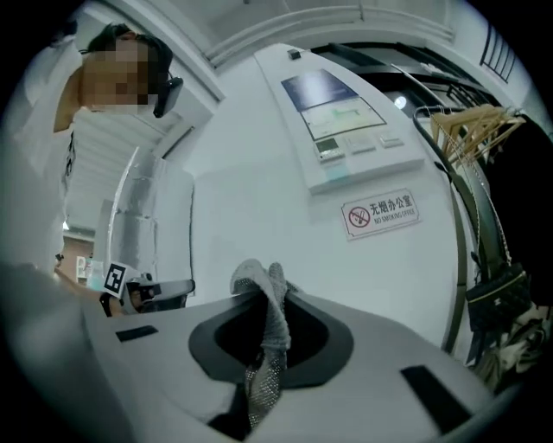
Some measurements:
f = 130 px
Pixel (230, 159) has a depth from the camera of 25 inches.
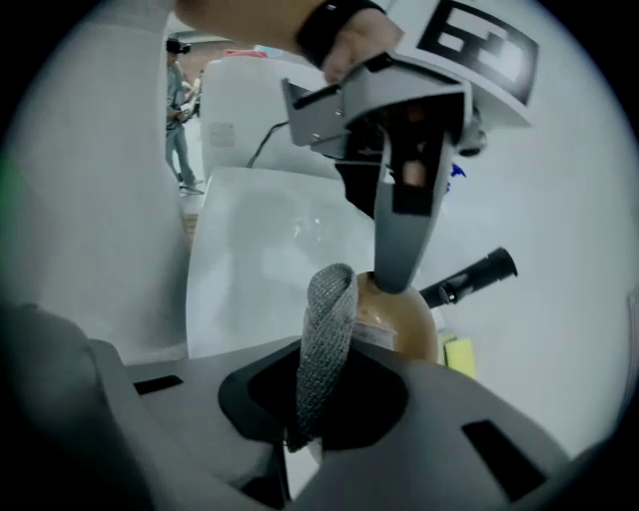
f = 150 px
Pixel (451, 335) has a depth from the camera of 8 inches.
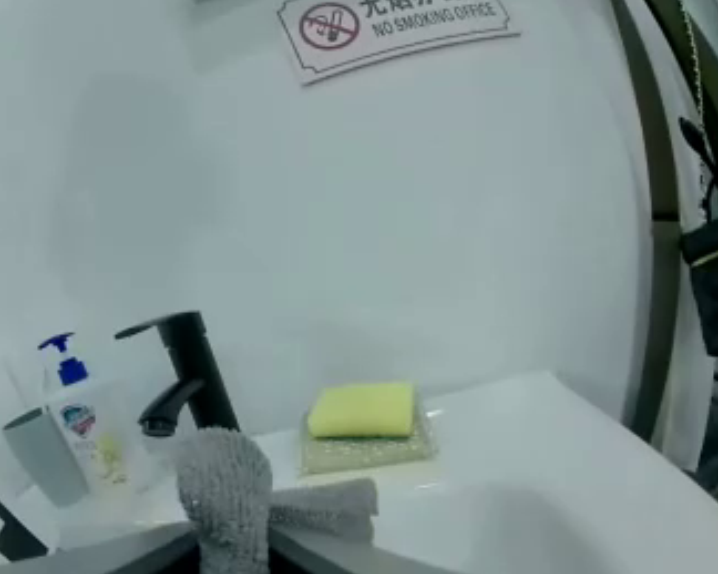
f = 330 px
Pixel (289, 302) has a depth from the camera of 15 inches.
